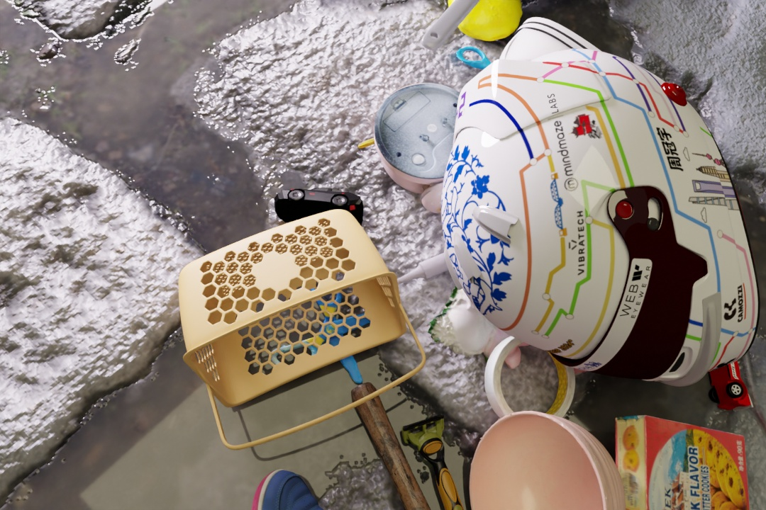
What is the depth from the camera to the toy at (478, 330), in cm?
66.0
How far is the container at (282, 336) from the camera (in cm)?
57.9
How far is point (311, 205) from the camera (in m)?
0.664
